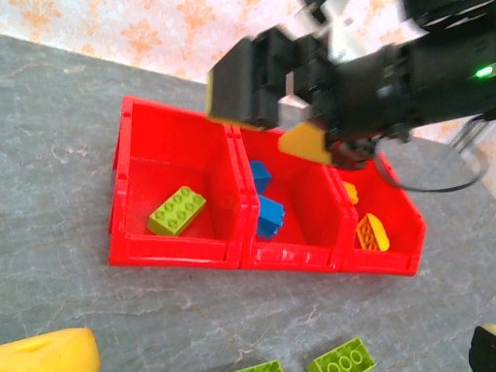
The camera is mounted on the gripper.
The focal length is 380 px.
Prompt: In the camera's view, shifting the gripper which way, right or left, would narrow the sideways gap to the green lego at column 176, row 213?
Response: left

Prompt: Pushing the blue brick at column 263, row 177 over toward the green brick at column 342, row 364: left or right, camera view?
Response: right

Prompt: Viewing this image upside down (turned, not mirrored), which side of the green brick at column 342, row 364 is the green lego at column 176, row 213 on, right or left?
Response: right

